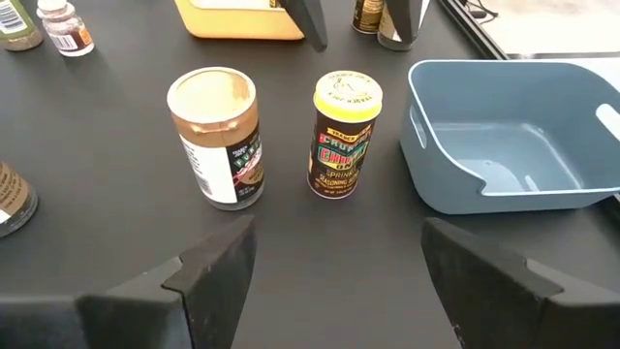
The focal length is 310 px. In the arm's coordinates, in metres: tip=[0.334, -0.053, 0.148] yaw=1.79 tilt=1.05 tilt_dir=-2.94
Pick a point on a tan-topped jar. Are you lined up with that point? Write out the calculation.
Tan-topped jar: pixel (213, 136)
Spot straight below the gripper: (317, 336)
Offset right in the picture ~ -0.072 m
Offset up in the picture ~ 0.093 m
Picture right, in the arm's axes = (cos(yaw), sin(yaw)) = (cos(1.79), sin(1.79)) = (-0.217, 0.976)
Picture up, in the arm's axes = (-sin(yaw), cos(yaw)) = (-0.976, -0.217)
Move = offset right * picture right + offset up * picture up = -0.072 * (-0.217, 0.976) + 0.093 * (-0.976, -0.217) = (-0.075, -0.090) m
Goal = tip + move = (0.334, -0.053) + (-0.075, -0.090) = (0.259, -0.143) m
Distance to move = sqrt((-0.075)**2 + (-0.090)**2) = 0.117 m
Lined up (within 0.02 m)? 0.117 >= 0.02, so no
